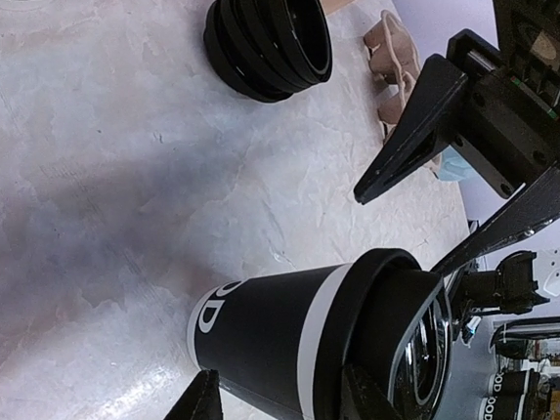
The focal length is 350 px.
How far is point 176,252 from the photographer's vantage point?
18.4 cm

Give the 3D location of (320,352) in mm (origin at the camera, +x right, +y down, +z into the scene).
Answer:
(12, 44, 100)

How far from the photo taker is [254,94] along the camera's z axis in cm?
21.8

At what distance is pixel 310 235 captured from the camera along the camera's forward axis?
0.871 feet

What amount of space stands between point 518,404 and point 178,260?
30.20 inches

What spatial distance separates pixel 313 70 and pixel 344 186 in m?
0.13

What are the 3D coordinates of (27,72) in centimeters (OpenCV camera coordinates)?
(-12.8, -7.0, 13.4)

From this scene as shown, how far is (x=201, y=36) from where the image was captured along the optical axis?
0.22 metres

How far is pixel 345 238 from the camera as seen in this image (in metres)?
0.30

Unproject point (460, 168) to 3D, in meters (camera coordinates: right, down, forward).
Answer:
(0.264, -0.061, 0.456)

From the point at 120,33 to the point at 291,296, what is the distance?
7.00 inches

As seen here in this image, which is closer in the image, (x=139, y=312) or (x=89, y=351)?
(x=89, y=351)

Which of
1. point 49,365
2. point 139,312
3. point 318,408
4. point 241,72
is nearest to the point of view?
point 318,408

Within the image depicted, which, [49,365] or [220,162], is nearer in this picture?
[49,365]

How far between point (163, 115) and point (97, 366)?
14.3 centimetres

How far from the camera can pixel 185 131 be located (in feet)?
0.66

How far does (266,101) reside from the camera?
0.750ft

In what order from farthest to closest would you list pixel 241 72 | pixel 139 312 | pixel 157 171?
pixel 241 72 → pixel 157 171 → pixel 139 312

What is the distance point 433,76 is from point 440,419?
0.50 m

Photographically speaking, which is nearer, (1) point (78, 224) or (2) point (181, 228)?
(1) point (78, 224)

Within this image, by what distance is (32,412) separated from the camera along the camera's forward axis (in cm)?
11.2

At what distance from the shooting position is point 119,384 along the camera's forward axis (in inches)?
5.76

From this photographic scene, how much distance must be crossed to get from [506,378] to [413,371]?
0.79 metres
